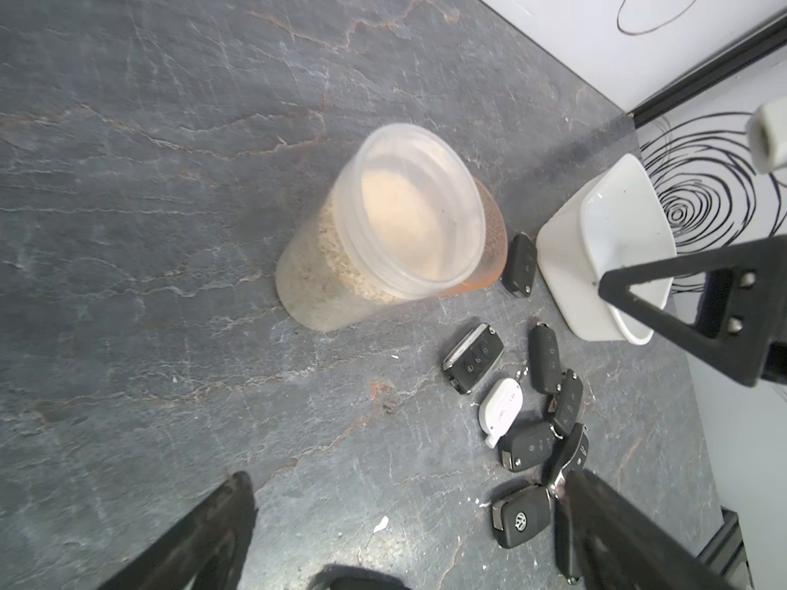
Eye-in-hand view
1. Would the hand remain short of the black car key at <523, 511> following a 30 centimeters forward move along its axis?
no
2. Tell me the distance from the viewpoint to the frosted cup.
11.8 centimeters
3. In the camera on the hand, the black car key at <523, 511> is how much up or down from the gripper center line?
18.2 centimeters down
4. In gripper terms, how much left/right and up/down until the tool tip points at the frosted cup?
0.6 centimeters left, then 5.1 centimeters up
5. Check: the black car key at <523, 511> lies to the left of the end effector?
no
